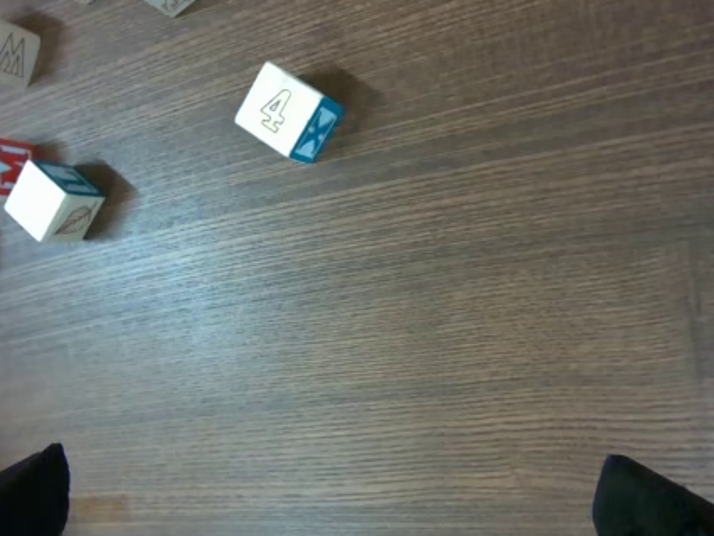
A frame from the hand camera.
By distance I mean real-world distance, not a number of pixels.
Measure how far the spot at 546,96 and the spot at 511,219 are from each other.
~53 mm
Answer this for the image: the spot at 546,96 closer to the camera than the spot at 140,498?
Yes
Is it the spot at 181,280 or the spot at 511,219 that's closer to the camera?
That's the spot at 511,219.
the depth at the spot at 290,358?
Maybe 269 mm.
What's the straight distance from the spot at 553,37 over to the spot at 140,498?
Approximately 309 mm.
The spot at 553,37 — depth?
About 230 mm from the camera.
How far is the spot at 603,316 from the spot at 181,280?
It comes to 202 mm.
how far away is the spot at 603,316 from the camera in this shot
232 mm, roughly.
